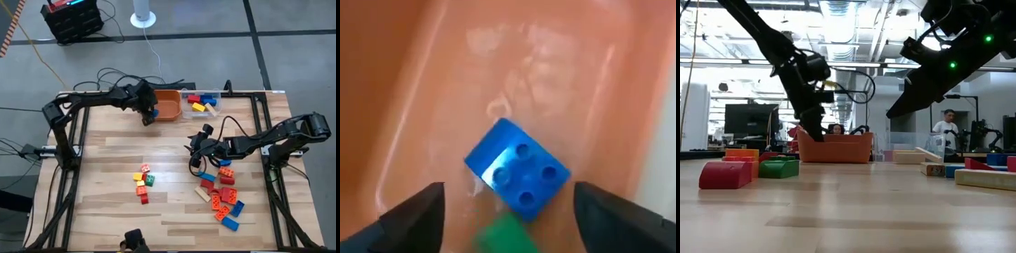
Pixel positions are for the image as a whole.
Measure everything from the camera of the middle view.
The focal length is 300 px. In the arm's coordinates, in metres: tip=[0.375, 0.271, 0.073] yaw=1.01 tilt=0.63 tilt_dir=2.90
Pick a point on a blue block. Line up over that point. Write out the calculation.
Blue block: at (517, 168)
Where the gripper would land: (517, 201)
Gap right in the picture ≈ 0.000 m
Gap up in the picture ≈ 0.014 m
Picture right, in the arm's axes = (cos(yaw), sin(yaw)) = (cos(1.01), sin(1.01)) = (0.532, 0.847)
Picture up, in the arm's axes = (-sin(yaw), cos(yaw)) = (-0.847, 0.532)
Move = gap right × picture right + gap up × picture up = 0.000 × (0.532, 0.847) + 0.014 × (-0.847, 0.532) = (-0.012, 0.007) m
New position = tip + move = (0.375, 0.271) + (-0.012, 0.007) = (0.363, 0.278) m
Length of the move = √((-0.012)² + 0.007²) = 0.014 m
Lined up already (within 0.02 m)? 0.014 < 0.02, so yes
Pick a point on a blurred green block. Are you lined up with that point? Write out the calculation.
Blurred green block: at (512, 251)
Where the gripper would land: (517, 201)
Gap right in the picture ≈ -0.003 m
Gap up in the picture ≈ -0.023 m
Picture right, in the arm's axes = (cos(yaw), sin(yaw)) = (cos(1.01), sin(1.01)) = (0.532, 0.847)
Picture up, in the arm's axes = (-sin(yaw), cos(yaw)) = (-0.847, 0.532)
Move = gap right × picture right + gap up × picture up = -0.003 × (0.532, 0.847) + (-0.023) × (-0.847, 0.532) = (0.018, -0.015) m
New position = tip + move = (0.375, 0.271) + (0.018, -0.015) = (0.393, 0.256) m
Length of the move = √(0.018² + (-0.015)²) = 0.023 m
Lined up (within 0.02 m)? 0.023 ≥ 0.02, so no
